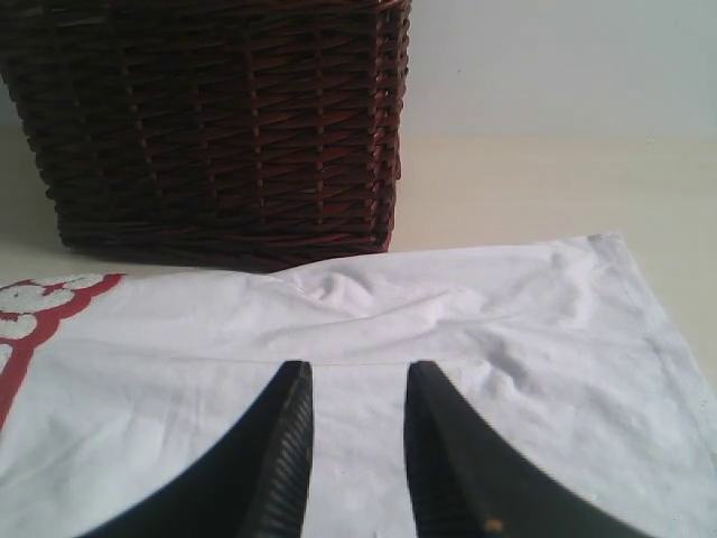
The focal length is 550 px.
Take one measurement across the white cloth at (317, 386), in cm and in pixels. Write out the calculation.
True size ≈ 42.4 cm
Edge pixels: (22, 386), (707, 386)
Size in the image = 707 − 22 = 685 px
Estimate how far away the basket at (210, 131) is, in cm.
40.0
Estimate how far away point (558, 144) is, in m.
0.653
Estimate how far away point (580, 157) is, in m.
0.622
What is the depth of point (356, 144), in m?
0.385
